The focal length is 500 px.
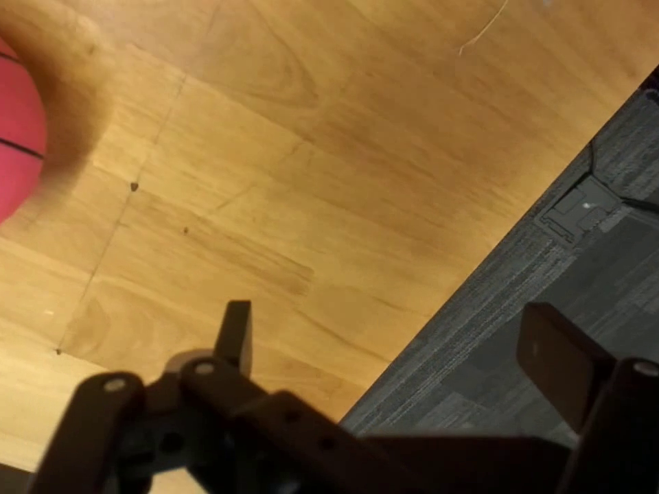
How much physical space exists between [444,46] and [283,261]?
0.163 metres

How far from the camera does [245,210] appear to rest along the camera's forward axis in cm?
31.9

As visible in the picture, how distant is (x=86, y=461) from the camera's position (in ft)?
0.271

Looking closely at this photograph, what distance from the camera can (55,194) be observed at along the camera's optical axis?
0.984 feet

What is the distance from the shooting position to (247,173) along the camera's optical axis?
307 mm

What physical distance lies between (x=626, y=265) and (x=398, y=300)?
1.305m

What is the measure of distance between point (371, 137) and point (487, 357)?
4.564 feet

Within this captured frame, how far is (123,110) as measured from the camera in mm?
280

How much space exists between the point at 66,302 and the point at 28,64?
15.9cm

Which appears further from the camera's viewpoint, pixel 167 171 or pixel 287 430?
pixel 167 171

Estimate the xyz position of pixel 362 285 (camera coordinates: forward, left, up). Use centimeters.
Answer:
(35.6, -2.2, -2.7)

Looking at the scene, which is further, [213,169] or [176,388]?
[213,169]

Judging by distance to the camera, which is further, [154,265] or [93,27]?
[154,265]

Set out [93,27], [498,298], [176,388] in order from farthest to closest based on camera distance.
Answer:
1. [498,298]
2. [93,27]
3. [176,388]

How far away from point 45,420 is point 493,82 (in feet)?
1.355

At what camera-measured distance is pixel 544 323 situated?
0.150m

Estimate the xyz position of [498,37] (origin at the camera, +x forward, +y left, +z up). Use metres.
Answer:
(0.284, -0.092, 0.115)

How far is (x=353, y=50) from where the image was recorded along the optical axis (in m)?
0.279

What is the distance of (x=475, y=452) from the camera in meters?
0.093

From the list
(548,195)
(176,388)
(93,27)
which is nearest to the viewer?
(176,388)

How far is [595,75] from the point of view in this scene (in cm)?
30.1

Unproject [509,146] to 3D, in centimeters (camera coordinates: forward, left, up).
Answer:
(31.6, -10.9, 6.1)

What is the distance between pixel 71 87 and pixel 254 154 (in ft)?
0.352
